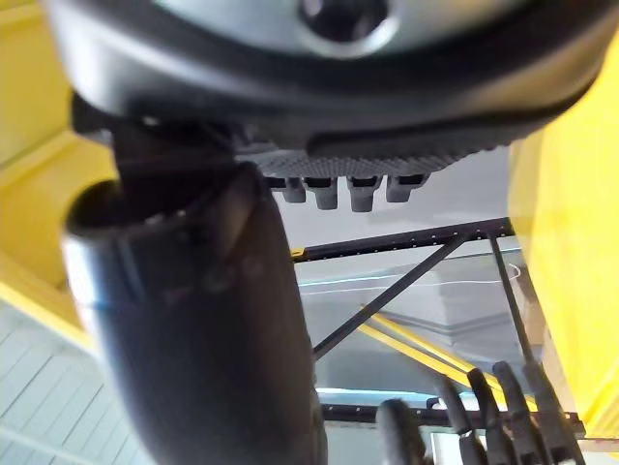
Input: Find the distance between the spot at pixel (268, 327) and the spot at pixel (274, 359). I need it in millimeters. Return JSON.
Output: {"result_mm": 8}
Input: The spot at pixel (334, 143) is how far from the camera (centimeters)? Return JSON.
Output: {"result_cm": 6}
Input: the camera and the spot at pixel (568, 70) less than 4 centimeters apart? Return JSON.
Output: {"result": false}
